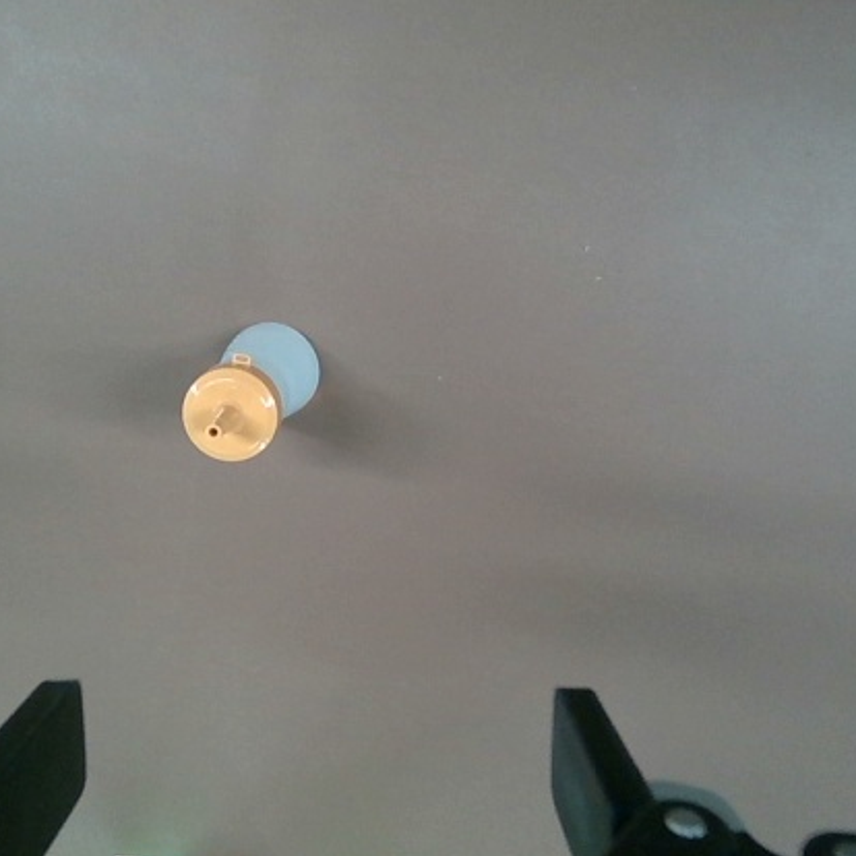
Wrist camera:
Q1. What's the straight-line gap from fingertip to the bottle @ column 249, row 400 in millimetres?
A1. 286

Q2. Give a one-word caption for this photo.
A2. Bottle

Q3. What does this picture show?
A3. A small light blue container with an orange-yellow spouted lid stands on a plain grey surface, with dark gripper fingers at the bottom edge of the view.

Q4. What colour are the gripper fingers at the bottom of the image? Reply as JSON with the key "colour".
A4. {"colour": "black"}

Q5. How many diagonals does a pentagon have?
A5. A pentagon has five diagonals.

